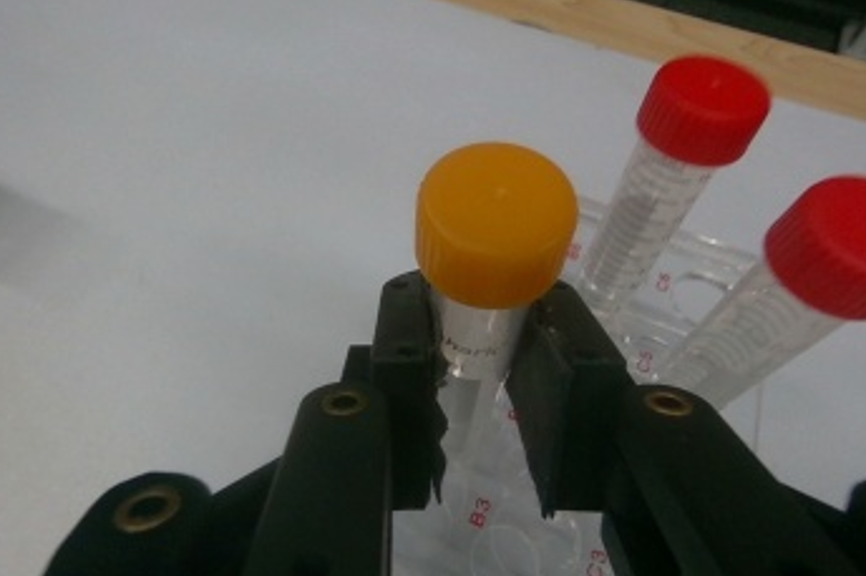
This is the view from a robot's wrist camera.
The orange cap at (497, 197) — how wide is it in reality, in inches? 0.7
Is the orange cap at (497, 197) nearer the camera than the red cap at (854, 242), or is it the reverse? orange cap
